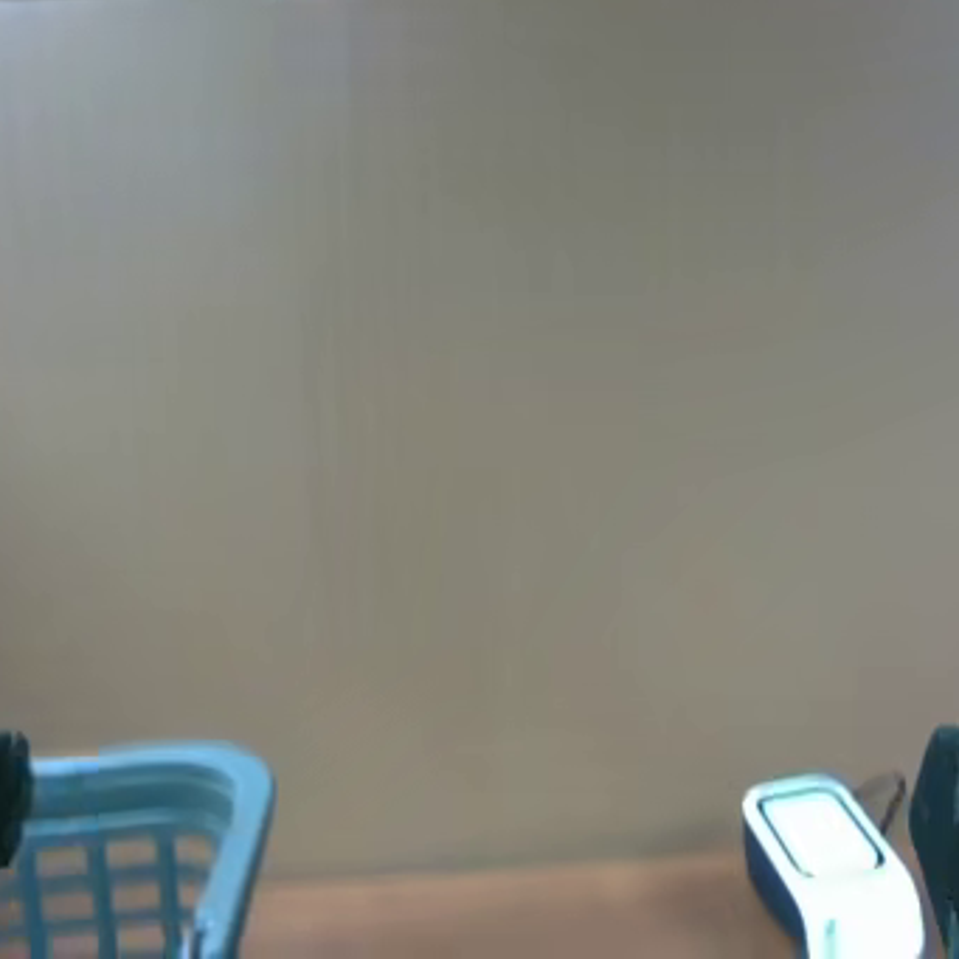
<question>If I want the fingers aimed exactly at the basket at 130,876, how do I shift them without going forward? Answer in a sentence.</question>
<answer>Before approaching the basket, the arm must first move 16.6 cm to the left and 31.9 cm down.</answer>
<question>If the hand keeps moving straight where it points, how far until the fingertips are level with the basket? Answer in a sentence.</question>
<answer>In the pointing direction, the distance still to close between the jaws and the basket is 24.6 cm.</answer>
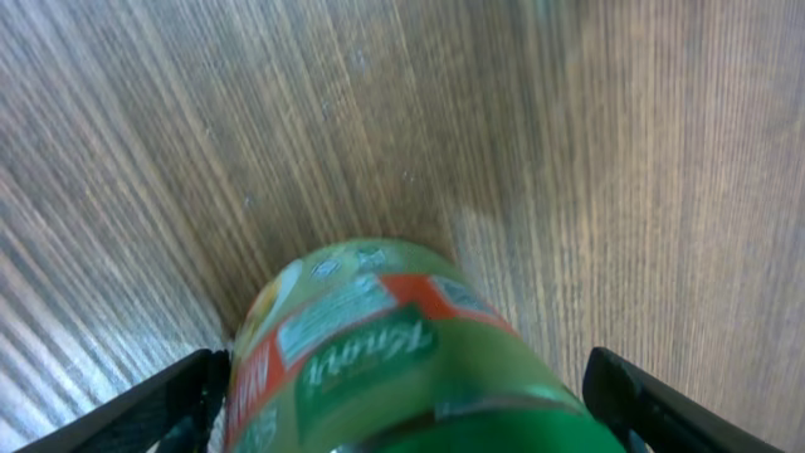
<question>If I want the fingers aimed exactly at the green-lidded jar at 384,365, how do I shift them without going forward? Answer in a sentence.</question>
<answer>Before approaching the green-lidded jar at 384,365, the arm must first move 0.2 cm to the left and 2.5 cm up.</answer>
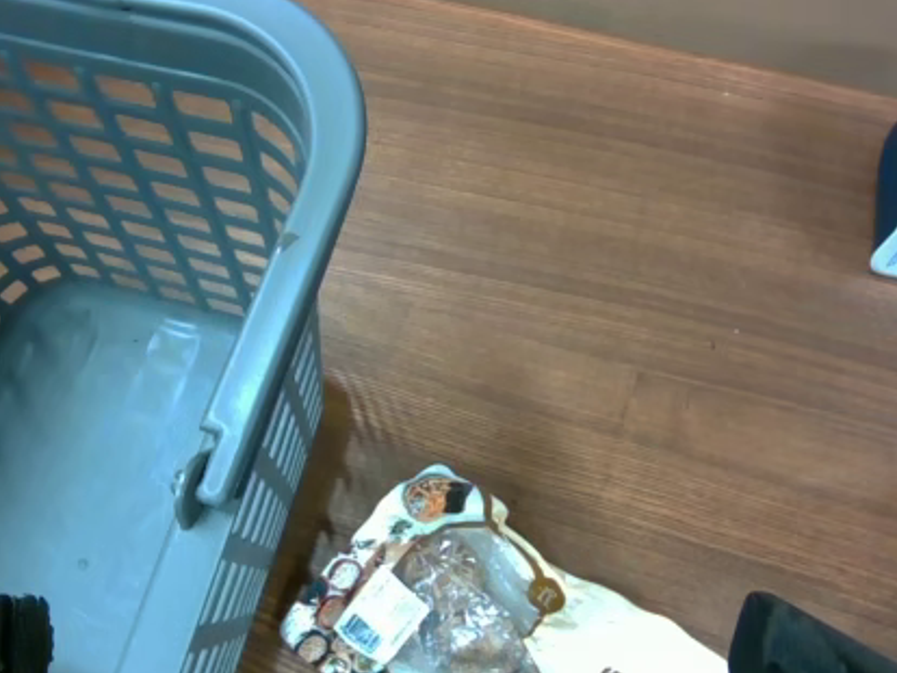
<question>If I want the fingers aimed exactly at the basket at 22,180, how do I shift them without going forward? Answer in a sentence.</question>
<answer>Before approaching the basket, the arm must first move 20.1 cm to the left and 0.3 cm up.</answer>
